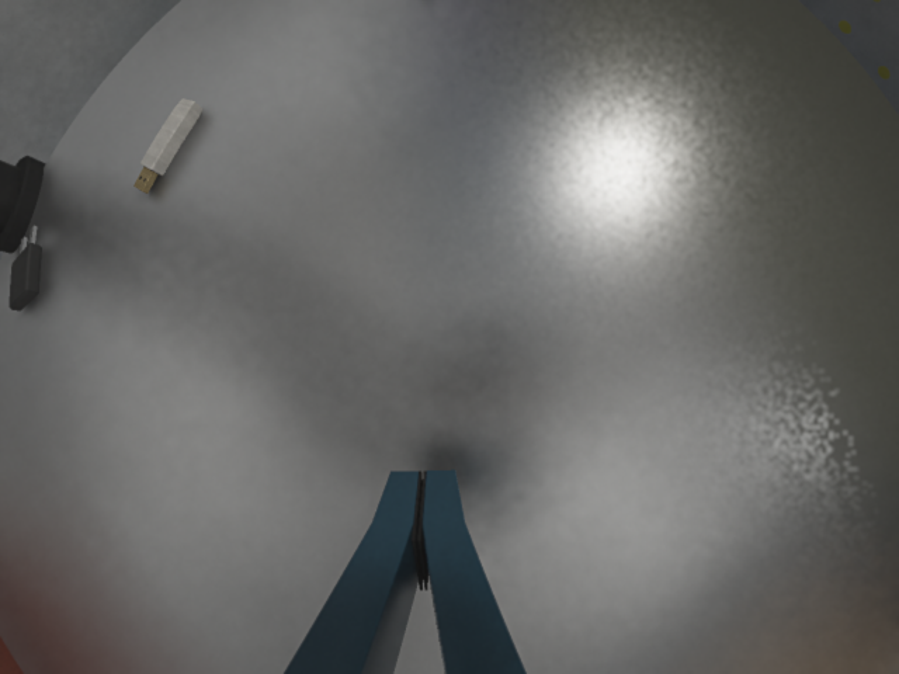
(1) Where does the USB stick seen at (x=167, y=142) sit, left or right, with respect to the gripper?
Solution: left
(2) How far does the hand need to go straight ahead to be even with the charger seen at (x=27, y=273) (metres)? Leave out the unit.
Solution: 0.068
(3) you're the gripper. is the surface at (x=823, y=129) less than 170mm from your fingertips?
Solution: no
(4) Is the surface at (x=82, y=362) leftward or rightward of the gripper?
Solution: left
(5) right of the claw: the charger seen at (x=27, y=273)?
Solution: no
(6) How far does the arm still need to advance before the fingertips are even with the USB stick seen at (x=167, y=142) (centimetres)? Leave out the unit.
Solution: 7.6
